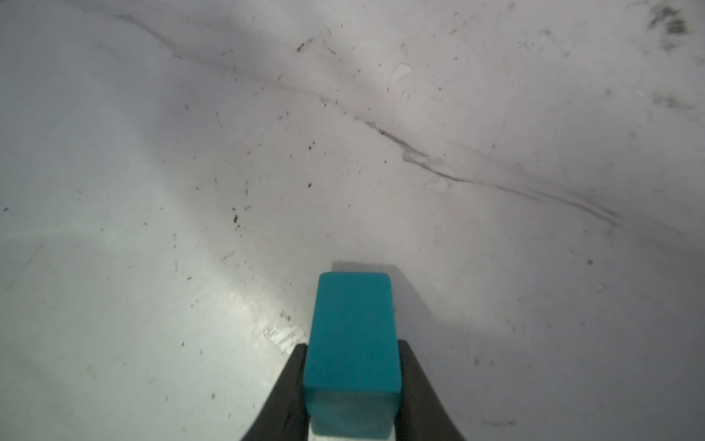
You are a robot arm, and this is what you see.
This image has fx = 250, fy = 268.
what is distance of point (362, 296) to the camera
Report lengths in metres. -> 0.093 metres from the camera.
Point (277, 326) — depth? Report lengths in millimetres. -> Around 113 millimetres.
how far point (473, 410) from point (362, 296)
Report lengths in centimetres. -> It comes to 6.6 centimetres.
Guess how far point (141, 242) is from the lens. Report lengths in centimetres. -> I'd say 12.3 centimetres.
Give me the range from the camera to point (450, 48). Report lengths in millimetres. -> The camera is 121 millimetres from point (450, 48).
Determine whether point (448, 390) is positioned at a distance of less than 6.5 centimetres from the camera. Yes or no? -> no
